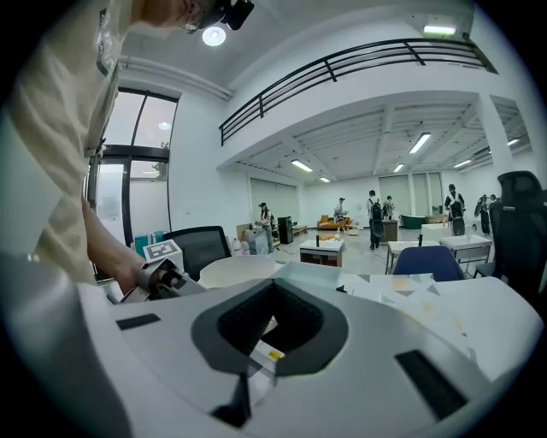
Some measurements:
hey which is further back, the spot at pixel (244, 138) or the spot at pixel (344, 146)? spot at pixel (344, 146)
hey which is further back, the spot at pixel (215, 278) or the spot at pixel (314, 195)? spot at pixel (314, 195)
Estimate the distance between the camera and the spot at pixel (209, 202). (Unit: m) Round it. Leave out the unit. 3.0
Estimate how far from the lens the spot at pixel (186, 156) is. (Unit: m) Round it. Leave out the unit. 2.6
